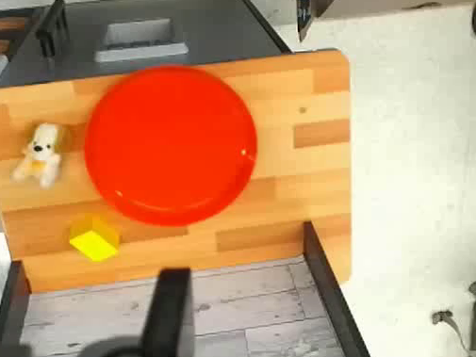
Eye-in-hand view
Splitting the image down the middle and listing items per half, on which half's list, right or left, does the yellow block at (91, 235) appear?
Left
With pixel columns counted from the left edge, is the plush toy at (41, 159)'s column minus the centre column negative or positive?
Negative
If this photo were mirrored left to right, would the plush toy end up on the left half?
No
